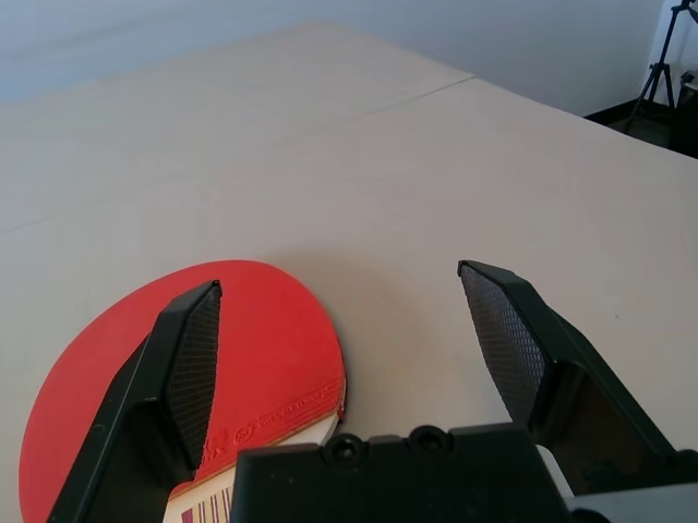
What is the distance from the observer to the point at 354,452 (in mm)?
65

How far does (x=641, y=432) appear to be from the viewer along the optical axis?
0.069 meters

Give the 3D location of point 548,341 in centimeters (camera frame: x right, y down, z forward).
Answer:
(4.2, 1.7, 8.8)

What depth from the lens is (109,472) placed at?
7.0 cm

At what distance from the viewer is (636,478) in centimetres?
6.8

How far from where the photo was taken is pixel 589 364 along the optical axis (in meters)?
0.082

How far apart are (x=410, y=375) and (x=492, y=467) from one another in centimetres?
15.8

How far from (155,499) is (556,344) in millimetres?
87

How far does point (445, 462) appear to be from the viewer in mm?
62

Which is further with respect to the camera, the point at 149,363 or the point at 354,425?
the point at 354,425

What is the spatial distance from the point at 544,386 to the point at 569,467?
0.71 inches

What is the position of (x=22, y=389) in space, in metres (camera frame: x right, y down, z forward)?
(-0.170, 0.068, 0.225)

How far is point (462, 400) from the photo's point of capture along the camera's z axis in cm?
20.3

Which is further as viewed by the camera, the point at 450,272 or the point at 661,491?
the point at 450,272

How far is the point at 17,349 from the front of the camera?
0.247 m

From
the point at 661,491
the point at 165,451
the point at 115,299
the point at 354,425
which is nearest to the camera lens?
the point at 661,491

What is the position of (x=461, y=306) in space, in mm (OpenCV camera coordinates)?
(69, 26, 248)

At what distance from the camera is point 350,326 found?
0.799 ft

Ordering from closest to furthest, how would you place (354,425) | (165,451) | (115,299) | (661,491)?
(661,491) → (165,451) → (354,425) → (115,299)

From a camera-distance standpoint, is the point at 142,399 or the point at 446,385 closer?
the point at 142,399

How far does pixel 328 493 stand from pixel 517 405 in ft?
0.186

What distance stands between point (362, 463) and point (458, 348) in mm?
174
